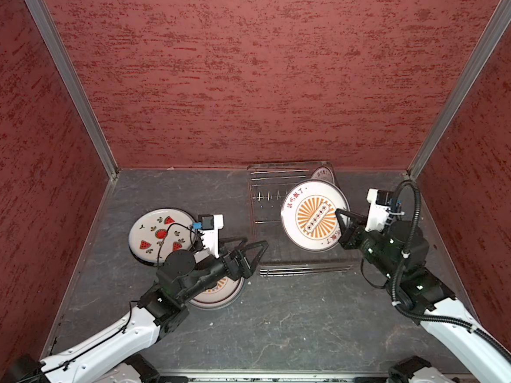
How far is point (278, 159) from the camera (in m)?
1.25
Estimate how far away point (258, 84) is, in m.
0.99
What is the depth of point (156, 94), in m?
1.02
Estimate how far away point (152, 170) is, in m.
1.25
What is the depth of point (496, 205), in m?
0.87
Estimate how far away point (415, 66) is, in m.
0.96
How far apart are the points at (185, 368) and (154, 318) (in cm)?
30.8
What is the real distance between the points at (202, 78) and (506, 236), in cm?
96.1
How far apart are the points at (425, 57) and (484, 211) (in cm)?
48.5
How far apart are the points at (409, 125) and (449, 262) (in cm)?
49.0
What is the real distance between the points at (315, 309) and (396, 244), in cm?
41.0
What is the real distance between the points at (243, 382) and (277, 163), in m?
0.76
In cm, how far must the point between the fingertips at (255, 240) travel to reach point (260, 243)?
5.4
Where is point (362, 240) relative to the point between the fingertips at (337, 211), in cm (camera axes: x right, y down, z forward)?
2.7, 5.9, -9.5
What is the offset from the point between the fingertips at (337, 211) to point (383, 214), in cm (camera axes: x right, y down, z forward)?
6.5, 0.4, -10.7
